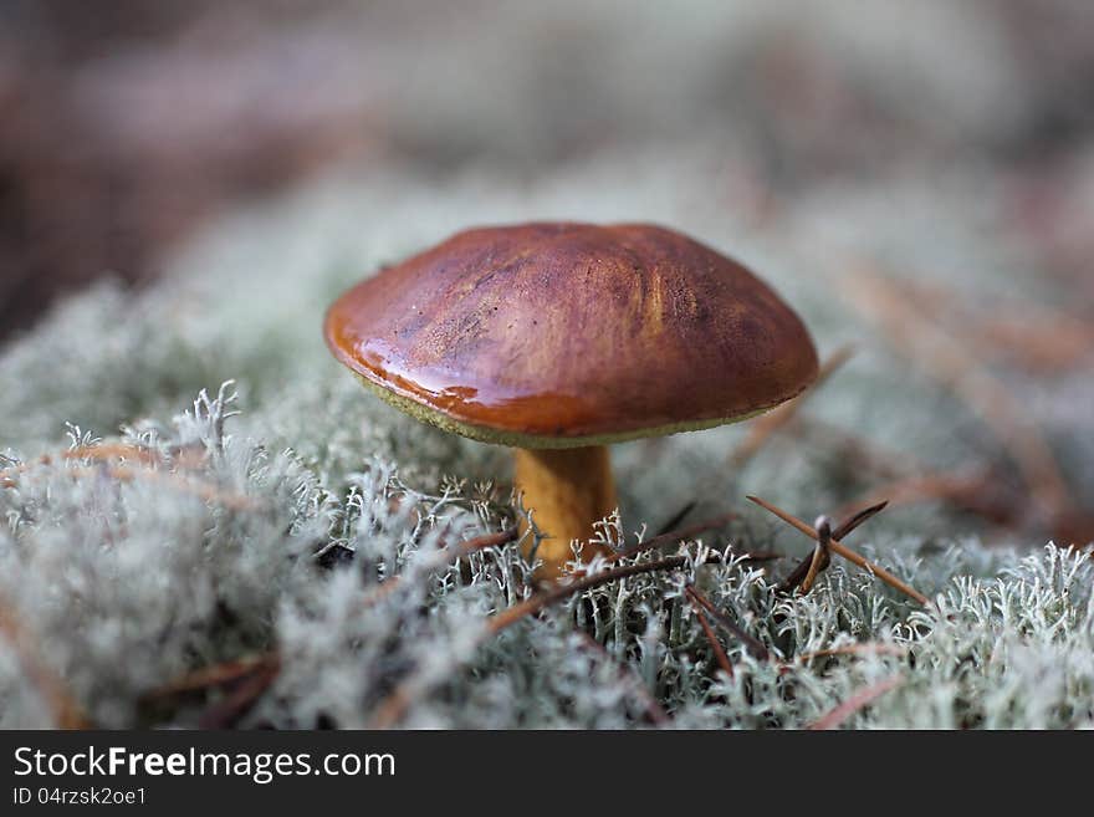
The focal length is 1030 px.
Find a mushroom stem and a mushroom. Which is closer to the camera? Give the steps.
Mushroom stem: at (565, 498), depth ~ 15.6 cm
Mushroom: at (571, 350), depth ~ 12.9 cm
Compare the depths: 12.9 < 15.6
Closer to the camera: mushroom
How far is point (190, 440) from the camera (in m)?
0.132
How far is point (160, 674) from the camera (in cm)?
11.1
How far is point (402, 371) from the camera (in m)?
0.134
